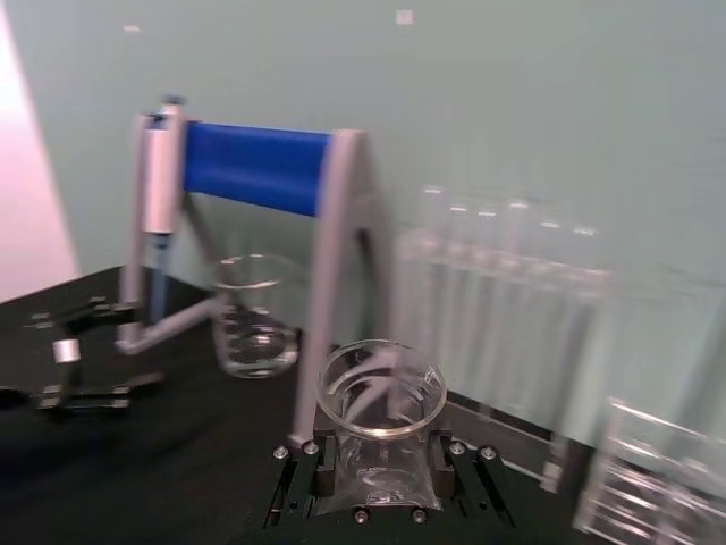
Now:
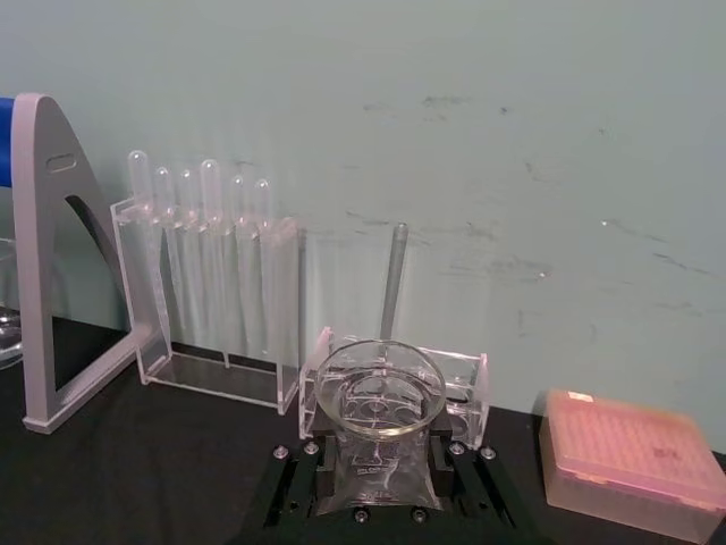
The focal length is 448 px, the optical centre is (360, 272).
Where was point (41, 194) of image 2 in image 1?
[342, 227]
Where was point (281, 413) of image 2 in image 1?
[551, 490]
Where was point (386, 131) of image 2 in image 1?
out of view
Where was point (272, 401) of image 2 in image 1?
[536, 471]
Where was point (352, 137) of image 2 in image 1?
[703, 176]
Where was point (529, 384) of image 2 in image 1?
out of view
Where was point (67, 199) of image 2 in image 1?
[356, 230]
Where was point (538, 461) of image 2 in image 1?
out of view
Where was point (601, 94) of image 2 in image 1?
out of view
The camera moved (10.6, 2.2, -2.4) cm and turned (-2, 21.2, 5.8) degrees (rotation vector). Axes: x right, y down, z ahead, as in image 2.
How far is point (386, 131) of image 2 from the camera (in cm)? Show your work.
Match in image 1: out of view, so can't triangulate
Depth ≈ 36.7 cm
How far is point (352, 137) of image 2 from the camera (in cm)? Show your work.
Match in image 1: (703, 176)
Lens distortion: small
Without the rotation = (703, 176) rotated by (2, -21.2, -5.8) degrees = (483, 156)
Parallax in x = 483 - 352 = 131 px
Pixels from centre = 483 - 360 = 123 px
Depth = (focal length * move right - pixels from centre * move ahead) / parallax = (448 * 10.6 - 123 * (-2.4)) / 131 = (4748.8 - (-295.2)) / 131 = 5044 / 131 = 38.5 cm
